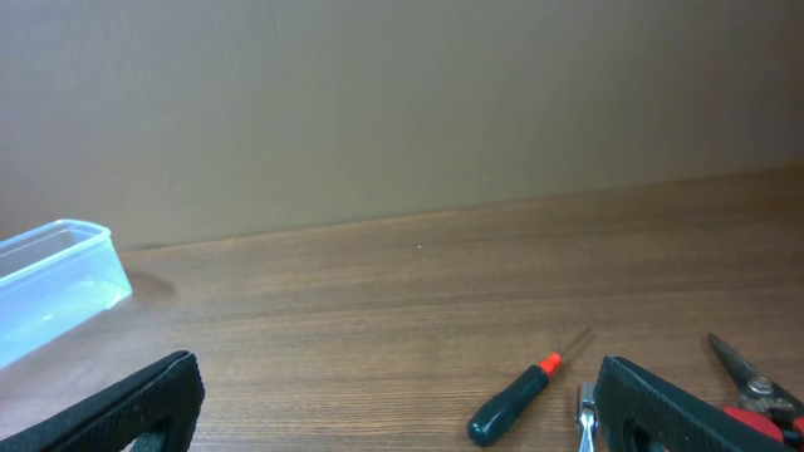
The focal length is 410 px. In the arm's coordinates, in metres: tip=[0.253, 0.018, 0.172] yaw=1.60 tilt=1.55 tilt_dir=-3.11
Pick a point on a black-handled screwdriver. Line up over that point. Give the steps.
Black-handled screwdriver: at (493, 421)
Spot straight below the gripper: below the picture
Offset right in the picture ≈ 0.032 m
Offset up in the picture ≈ 0.118 m
Picture right, in the arm's axes = (cos(yaw), sin(yaw)) = (cos(1.60), sin(1.60)) = (-0.029, 1.000)
Picture up, in the arm's axes = (-sin(yaw), cos(yaw)) = (-1.000, -0.029)
Move = offset right * picture right + offset up * picture up = 0.032 * (-0.029, 1.000) + 0.118 * (-1.000, -0.029) = (-0.119, 0.029) m
Target = tip + move = (0.253, 0.018) + (-0.119, 0.029) = (0.134, 0.047) m
Distance to move = sqrt((-0.119)^2 + 0.029^2) = 0.122 m
Lined up to begin with (within 0.02 m)? 0.122 >= 0.02, so no
